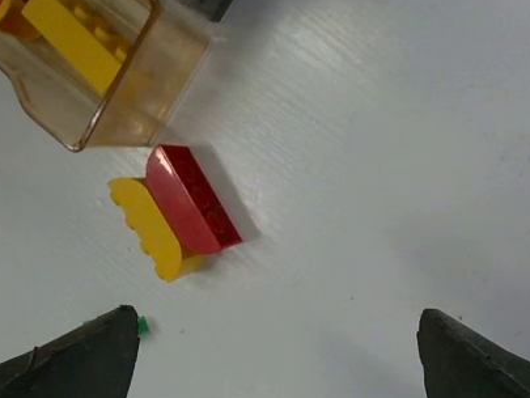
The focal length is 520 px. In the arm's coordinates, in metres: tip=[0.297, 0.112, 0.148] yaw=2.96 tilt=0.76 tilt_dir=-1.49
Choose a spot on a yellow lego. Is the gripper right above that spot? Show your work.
Yellow lego: at (79, 34)
Going straight down, the gripper lands at: (349, 252)
Error right in the picture ≈ -0.136 m
Error up in the picture ≈ 0.114 m
Picture right, in the arm's axes = (cos(yaw), sin(yaw)) = (cos(2.96), sin(2.96)) = (-0.984, 0.181)
Picture up, in the arm's axes = (-sin(yaw), cos(yaw)) = (-0.181, -0.984)
Move = error right · picture right + error up · picture up = -0.136 · (-0.984, 0.181) + 0.114 · (-0.181, -0.984) = (0.113, -0.137) m
Goal = tip + move = (0.297, 0.112) + (0.113, -0.137) = (0.410, -0.025) m
Length of the move = √(0.113² + (-0.137)²) = 0.178 m
Lined up (within 0.02 m)? 0.178 ≥ 0.02, so no
